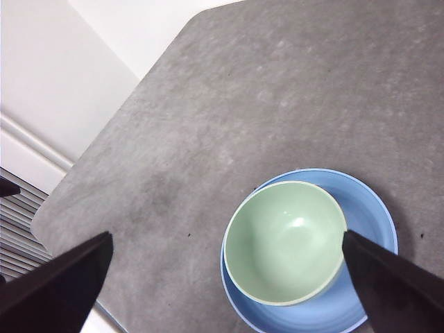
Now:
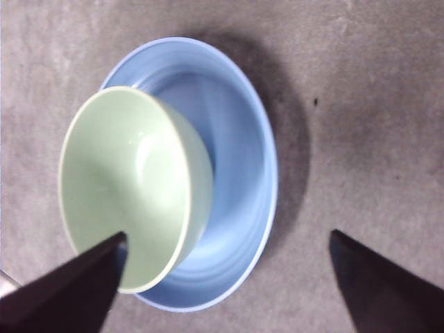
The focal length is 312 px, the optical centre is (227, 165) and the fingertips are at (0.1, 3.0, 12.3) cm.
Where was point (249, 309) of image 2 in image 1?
out of view
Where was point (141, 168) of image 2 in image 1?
[281, 234]
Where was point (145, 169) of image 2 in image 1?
[284, 236]
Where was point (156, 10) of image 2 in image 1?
[314, 154]
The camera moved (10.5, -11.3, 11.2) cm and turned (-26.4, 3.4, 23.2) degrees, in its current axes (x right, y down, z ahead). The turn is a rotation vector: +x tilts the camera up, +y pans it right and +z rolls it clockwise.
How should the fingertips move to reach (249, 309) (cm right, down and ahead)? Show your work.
Match in image 1: out of view, so can't triangulate
Depth by eye ≈ 22.6 cm
Right of the camera = (x - centre x) · depth / focal length = (249 - 227) · 22.6 / 312 = 1.6 cm
Down from the camera = (y - centre y) · depth / focal length = (309 - 165) · 22.6 / 312 = 10.4 cm
Offset = (right, down, depth) - fingertips = (1.6, 10.4, 22.6) - (0.1, 3.0, 12.3) = (1.5, 7.4, 10.3) cm
If I closed now, would that point be between the fingertips? no
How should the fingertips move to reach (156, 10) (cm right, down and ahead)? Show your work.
Match in image 1: (314, 154)
Lens distortion: small
Without the rotation = (314, 154) rotated by (26.4, -3.4, -23.2) degrees = (262, -35)
Shift in x = 262 - 156 = 106 px
Pixels from centre = 262 - 227 = 35 px
Depth = (focal length · move right - pixels from centre · move ahead) / shift = (312 · 10.5 - 35 · 11.2) / 106 = (3276 - 392) / 106 = 2884 / 106 = 27.2 cm
Right of the camera = (x - centre x) · depth / focal length = (156 - 227) · 27.2 / 312 = -6.2 cm
Down from the camera = (y - centre y) · depth / focal length = (10 - 165) · 27.2 / 312 = -13.5 cm
Offset = (right, down, depth) - fingertips = (-6.2, -13.5, 27.2) - (0.1, 3.0, 12.3) = (-6.3, -16.5, 14.9) cm
If I closed now, would that point be between the fingertips? no
